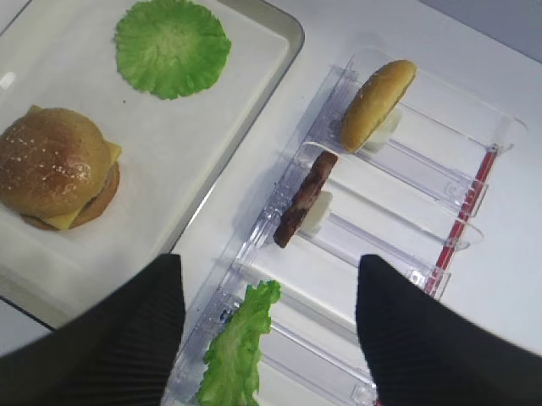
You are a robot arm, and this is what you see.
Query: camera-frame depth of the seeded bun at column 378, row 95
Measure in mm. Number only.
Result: 329
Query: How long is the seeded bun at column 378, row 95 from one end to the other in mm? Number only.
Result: 83
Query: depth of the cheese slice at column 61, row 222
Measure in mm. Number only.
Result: 338
